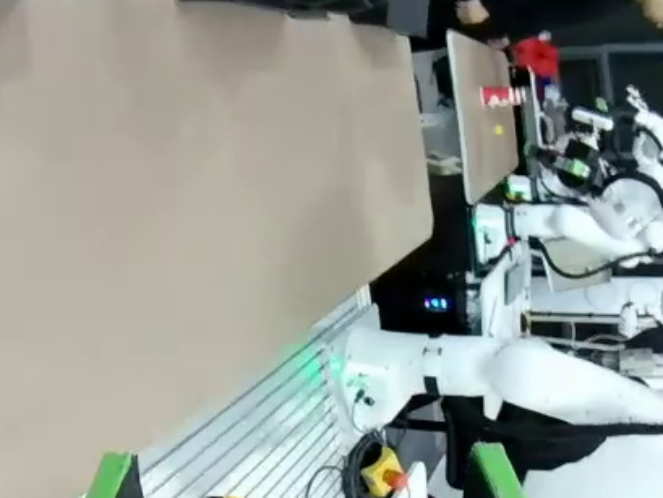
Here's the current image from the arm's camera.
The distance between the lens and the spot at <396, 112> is 1.045m.
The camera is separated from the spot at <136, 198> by 0.481m.
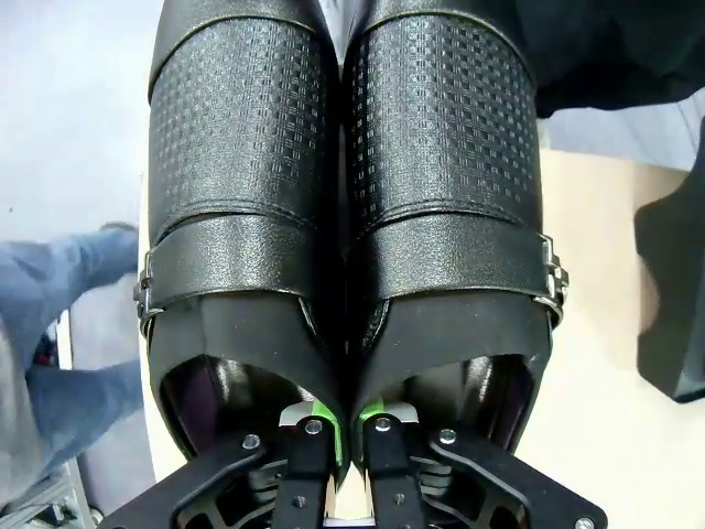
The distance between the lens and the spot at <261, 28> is 0.114m.
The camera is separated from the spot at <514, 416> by 0.119m.
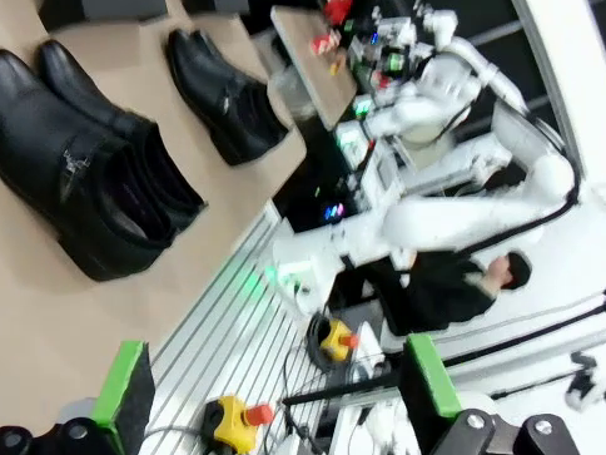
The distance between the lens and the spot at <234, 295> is 0.912m.
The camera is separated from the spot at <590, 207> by 4.038m.
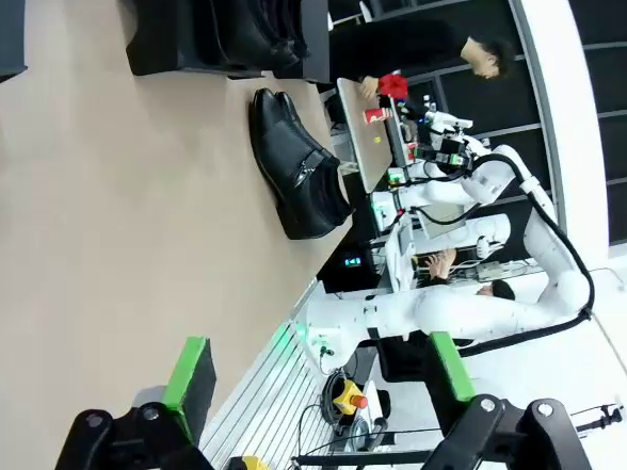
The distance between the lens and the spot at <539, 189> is 0.911m.
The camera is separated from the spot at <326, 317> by 0.966m.
